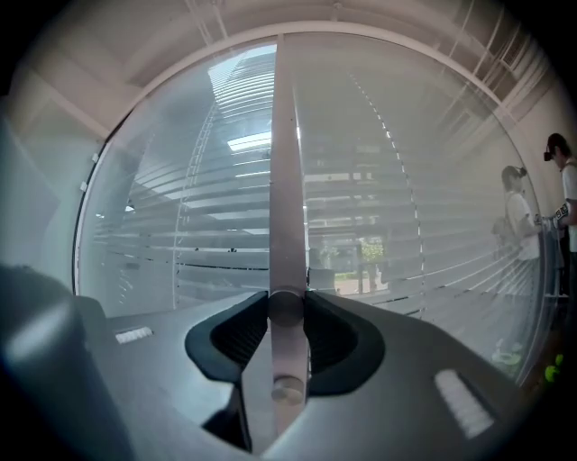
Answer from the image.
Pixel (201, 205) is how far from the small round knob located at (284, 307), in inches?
roughly 7.5 in

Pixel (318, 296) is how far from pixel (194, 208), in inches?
roughly 8.5 in

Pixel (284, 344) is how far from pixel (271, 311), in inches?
roughly 1.3 in

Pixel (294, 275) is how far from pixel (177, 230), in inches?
roughly 8.2 in

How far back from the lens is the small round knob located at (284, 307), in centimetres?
roughly 9.8 cm

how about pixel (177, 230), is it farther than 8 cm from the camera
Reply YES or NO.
YES

